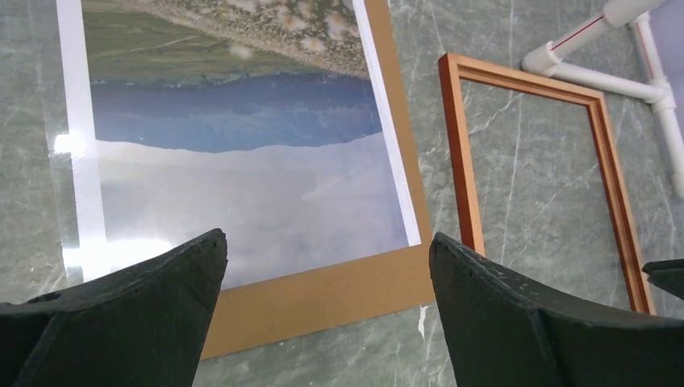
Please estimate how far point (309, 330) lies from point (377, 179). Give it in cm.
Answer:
16.5 centimeters
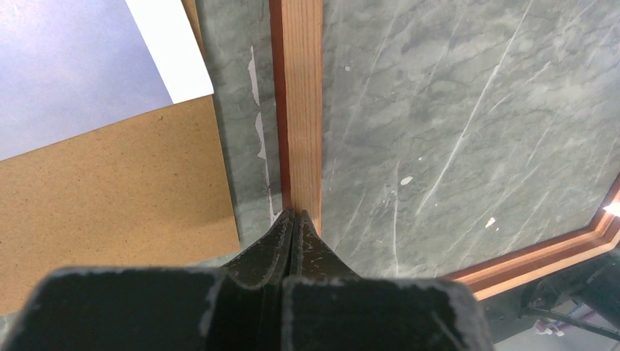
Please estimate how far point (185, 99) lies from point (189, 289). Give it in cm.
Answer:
10.2 centimeters
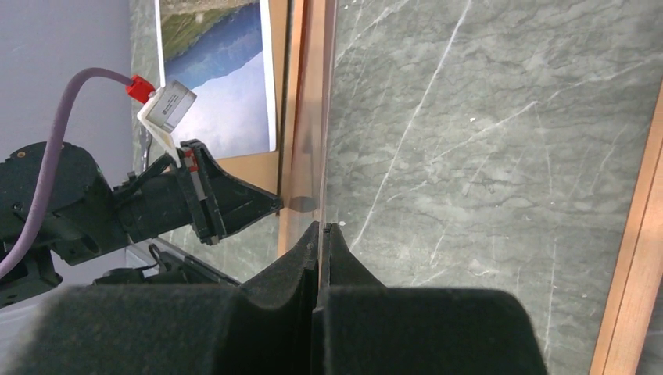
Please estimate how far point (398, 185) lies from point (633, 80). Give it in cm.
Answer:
18.5 centimeters
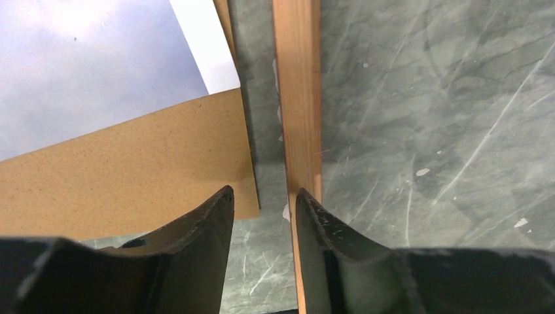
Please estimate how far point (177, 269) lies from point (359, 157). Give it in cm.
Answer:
12.7 centimeters
